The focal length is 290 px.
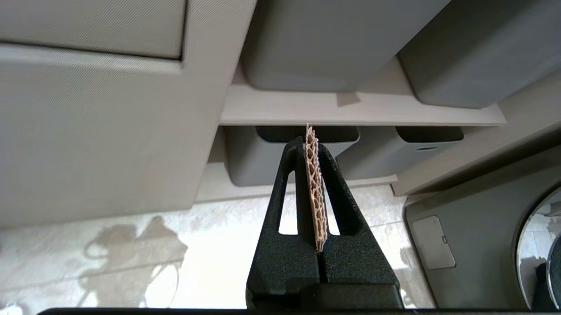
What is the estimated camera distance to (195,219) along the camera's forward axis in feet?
2.66

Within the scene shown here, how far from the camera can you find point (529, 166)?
2.229 feet

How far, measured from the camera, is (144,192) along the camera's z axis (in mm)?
591

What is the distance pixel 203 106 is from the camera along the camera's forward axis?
1.211 feet

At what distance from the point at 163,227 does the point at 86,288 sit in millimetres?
210

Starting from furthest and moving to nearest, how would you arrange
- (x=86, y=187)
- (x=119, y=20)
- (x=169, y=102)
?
(x=86, y=187)
(x=169, y=102)
(x=119, y=20)

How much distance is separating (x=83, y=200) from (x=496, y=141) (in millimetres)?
965

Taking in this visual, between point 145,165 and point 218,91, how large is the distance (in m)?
0.22

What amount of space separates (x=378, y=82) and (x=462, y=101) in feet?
0.68

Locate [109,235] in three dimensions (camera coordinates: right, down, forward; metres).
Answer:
(-0.426, 0.192, 0.728)

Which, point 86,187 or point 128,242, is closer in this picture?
point 86,187

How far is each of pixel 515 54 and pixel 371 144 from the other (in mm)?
373

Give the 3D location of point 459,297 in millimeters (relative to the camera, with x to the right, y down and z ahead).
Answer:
(555, 421, 862)

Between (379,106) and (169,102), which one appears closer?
(169,102)

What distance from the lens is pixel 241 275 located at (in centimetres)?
78.1

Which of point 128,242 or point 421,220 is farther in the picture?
point 421,220

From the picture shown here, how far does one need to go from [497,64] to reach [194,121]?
0.54 m

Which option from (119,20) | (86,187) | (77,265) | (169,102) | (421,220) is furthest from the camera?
(421,220)

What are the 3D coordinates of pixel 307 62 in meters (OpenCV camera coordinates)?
(0.045, -0.151, 0.447)

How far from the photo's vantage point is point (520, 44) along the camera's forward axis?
0.46m

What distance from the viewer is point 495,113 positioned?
0.71m

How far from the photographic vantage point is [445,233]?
886 mm

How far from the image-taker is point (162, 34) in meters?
0.26
